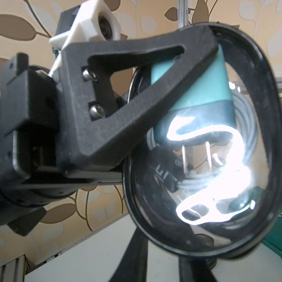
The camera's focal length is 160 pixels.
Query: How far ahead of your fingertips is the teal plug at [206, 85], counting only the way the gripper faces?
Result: 1.4 cm
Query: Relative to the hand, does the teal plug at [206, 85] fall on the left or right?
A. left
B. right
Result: B
